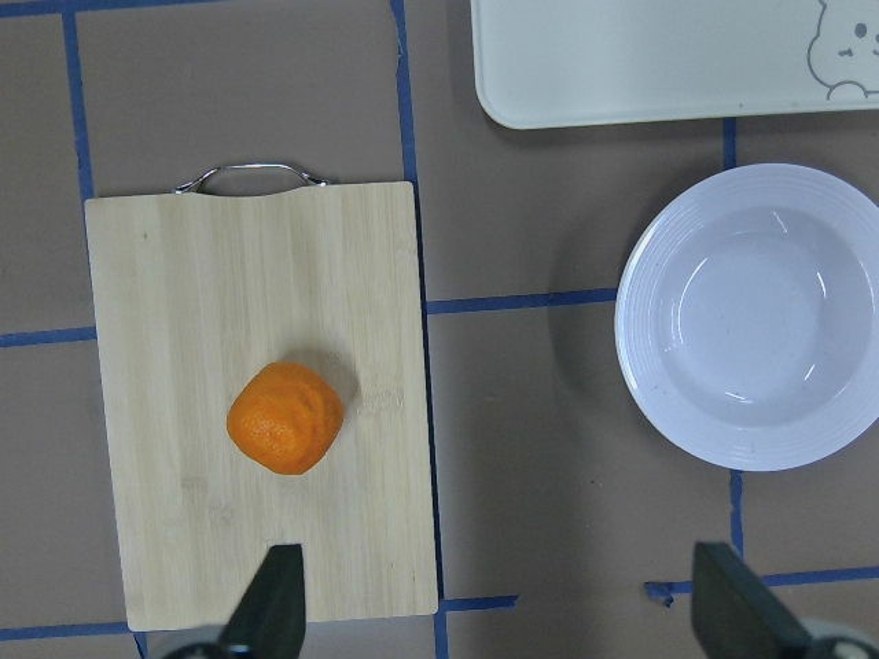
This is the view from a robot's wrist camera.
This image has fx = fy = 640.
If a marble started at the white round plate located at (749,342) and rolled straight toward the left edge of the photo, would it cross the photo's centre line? Yes.
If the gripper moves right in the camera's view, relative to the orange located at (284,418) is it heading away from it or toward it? Away from it.
